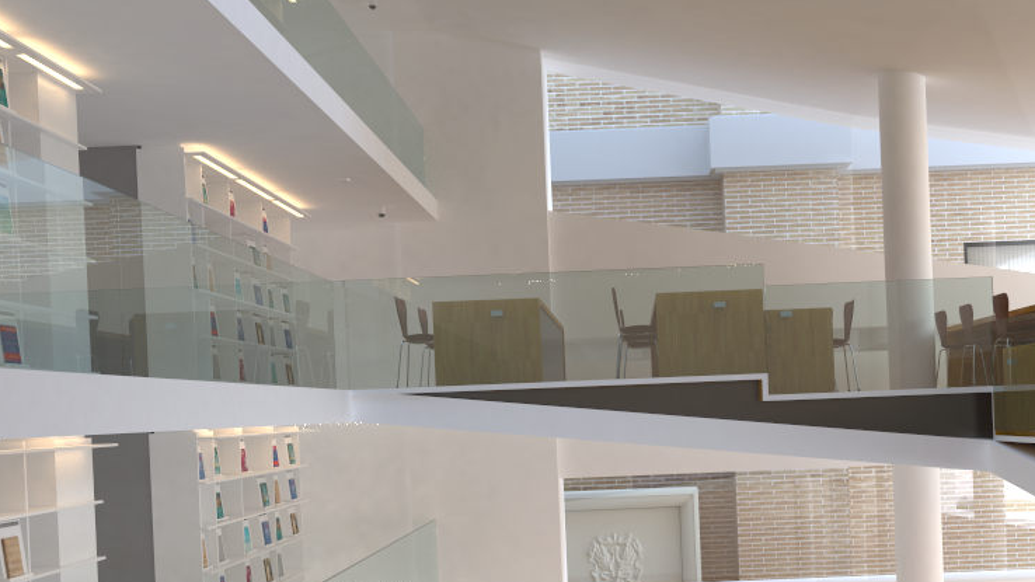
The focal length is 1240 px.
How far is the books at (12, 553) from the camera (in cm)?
629.4
